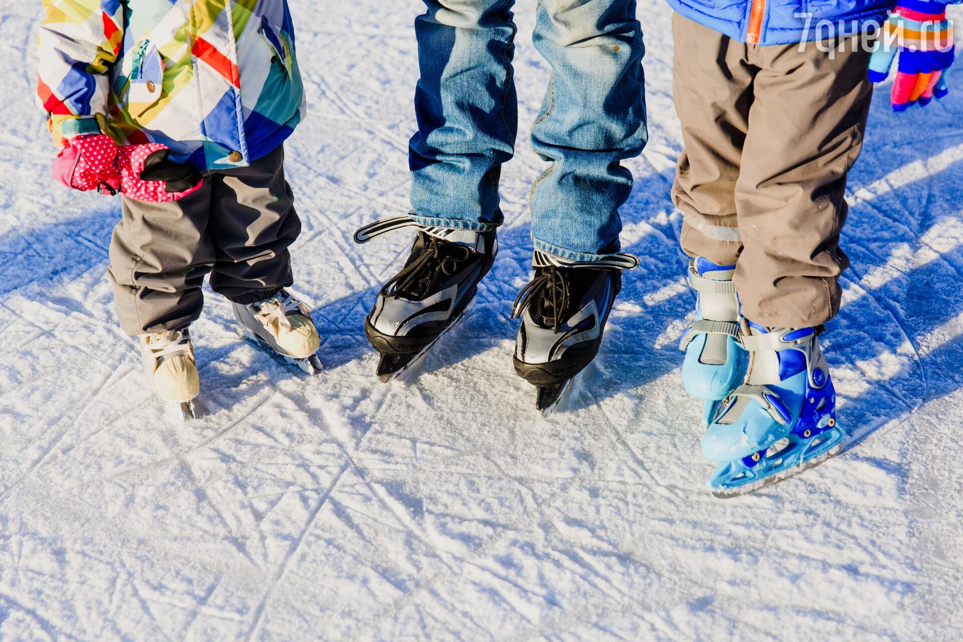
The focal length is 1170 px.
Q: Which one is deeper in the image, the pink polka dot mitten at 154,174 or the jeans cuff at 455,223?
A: The jeans cuff, it's more distant.
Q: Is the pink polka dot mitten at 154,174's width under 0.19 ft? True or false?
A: false
